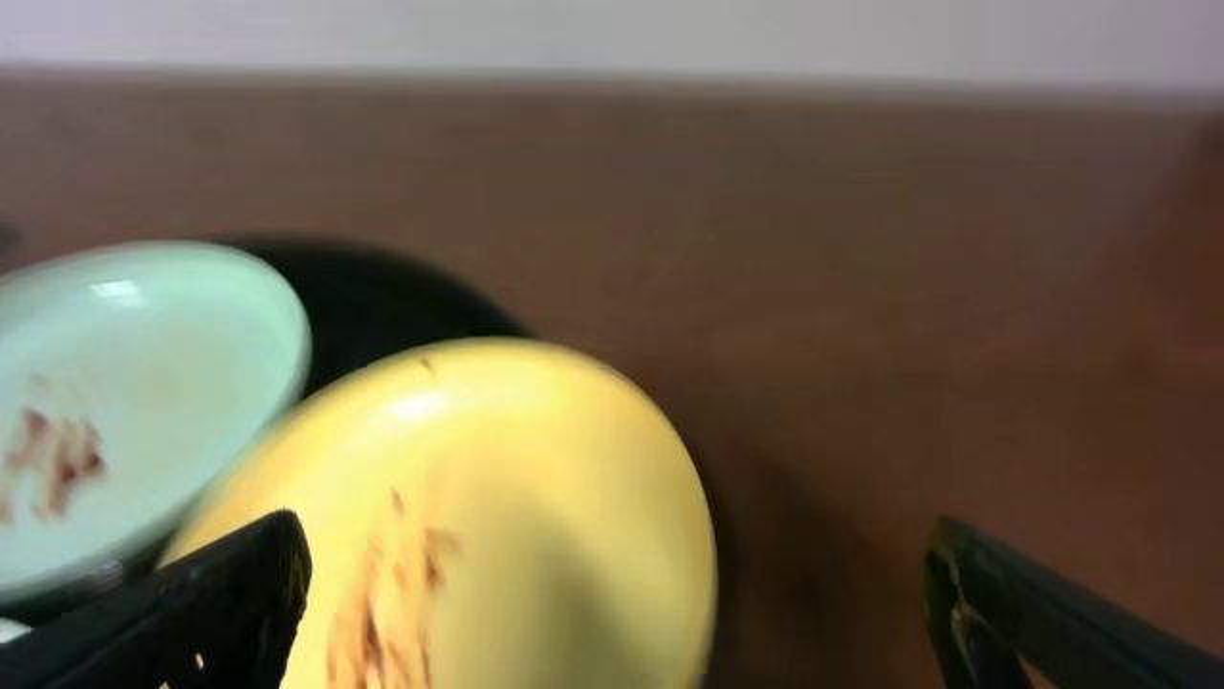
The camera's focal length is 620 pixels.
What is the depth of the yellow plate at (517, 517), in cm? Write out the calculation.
Real size ≈ 18.1 cm
Edges: (194, 513), (708, 513)
Apparent size = 708 - 194 = 514 px
Depth = focal length · real size / apparent size = 620 · 18.1 / 514 = 21.8 cm
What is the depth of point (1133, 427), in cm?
28.4
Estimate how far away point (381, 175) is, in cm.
42.6
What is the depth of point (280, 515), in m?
0.09
